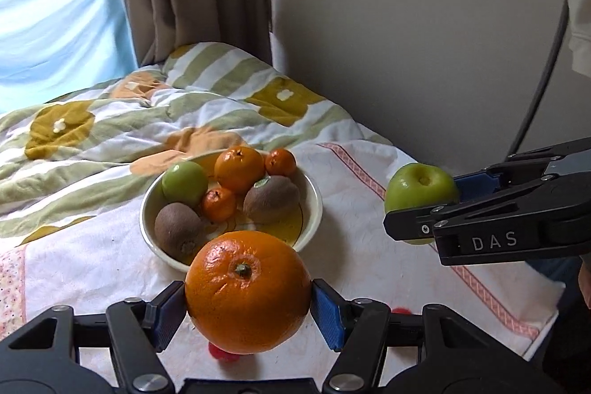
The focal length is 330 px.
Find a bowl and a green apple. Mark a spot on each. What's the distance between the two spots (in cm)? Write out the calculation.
Bowl: at (307, 225), depth ~ 35.2 cm
Green apple: at (185, 181), depth ~ 36.9 cm
Difference in the image plane ~ 14.1 cm
Depth difference = 36.9 - 35.2 = 1.7 cm
Distance = sqrt(difference in the image plane**2 + depth difference**2) = sqrt(14.1**2 + 1.7**2) = 14.2 cm
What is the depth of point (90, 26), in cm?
118.0
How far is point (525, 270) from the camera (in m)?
0.289
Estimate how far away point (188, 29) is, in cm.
111.6
